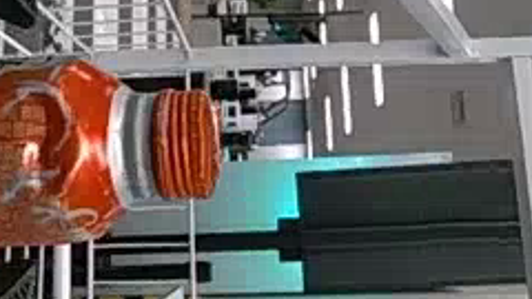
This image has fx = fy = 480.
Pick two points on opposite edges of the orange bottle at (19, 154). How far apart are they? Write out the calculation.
Actual span ≈ 5.9 cm
Endpoints: (14, 62), (24, 245)
Span in pixels = sqrt((24 - 14)^2 + (245 - 62)^2) = 183 px
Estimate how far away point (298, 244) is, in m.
1.187
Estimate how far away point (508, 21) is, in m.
2.924
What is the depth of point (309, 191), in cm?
127.7
